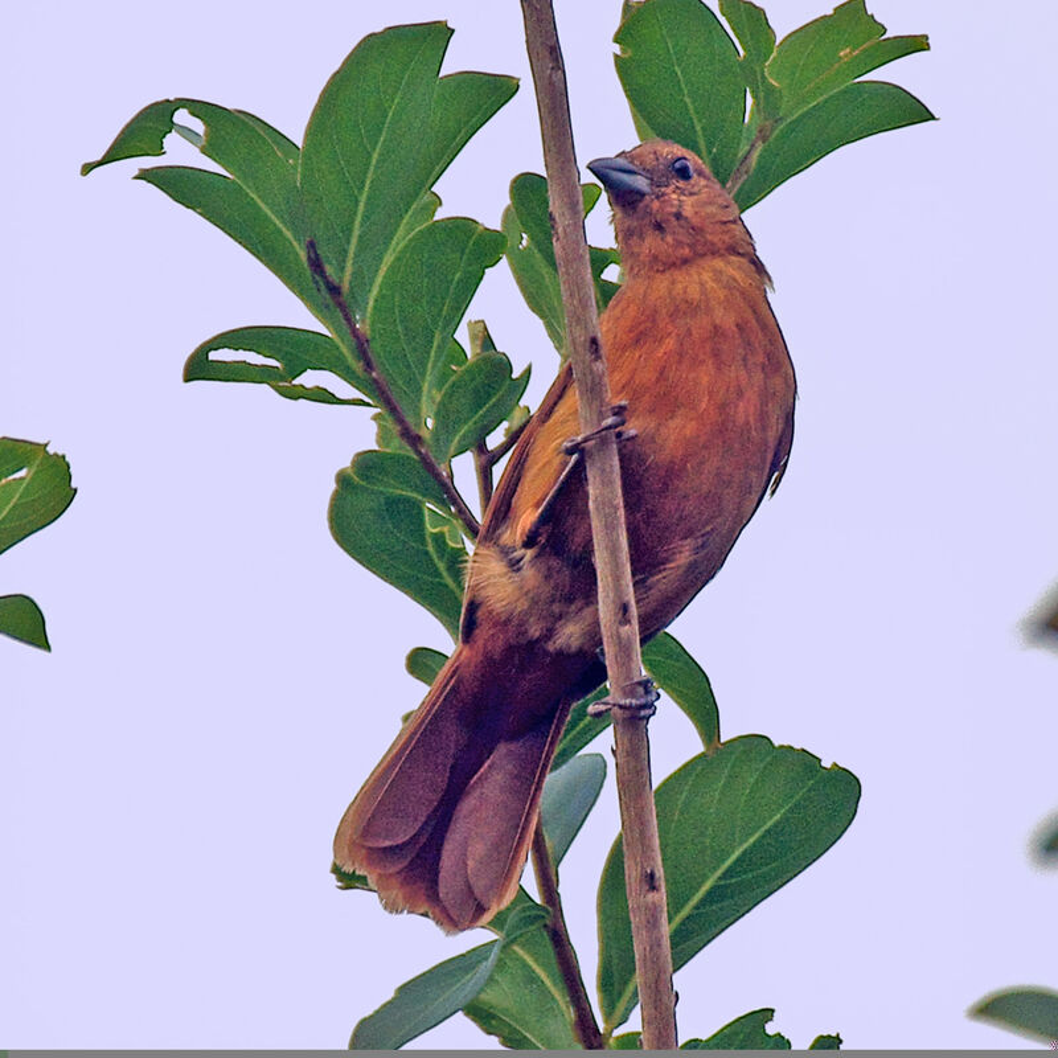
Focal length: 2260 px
> Please tell me the depth of the thin twig @ (388, 393) as seen from the camera. Use a full sentence.
In this image, the depth of the thin twig @ (388, 393) is roughly 43.3 centimetres.
> Give the depth of the bird @ (546, 542) relative to the camera. Use a full sentence.
Seen from the camera, the bird @ (546, 542) lies at a depth of 51.5 centimetres.
> So how far away from us is the green leaf @ (386, 147) in this picture? Use a full sentence.
Looking through the camera, the green leaf @ (386, 147) is about 42.1 centimetres away.
> What depth would a depth sensor at the camera report for the spot at (464, 421)? Use a full sentence.
The spot at (464, 421) is at a depth of 42.9 centimetres.
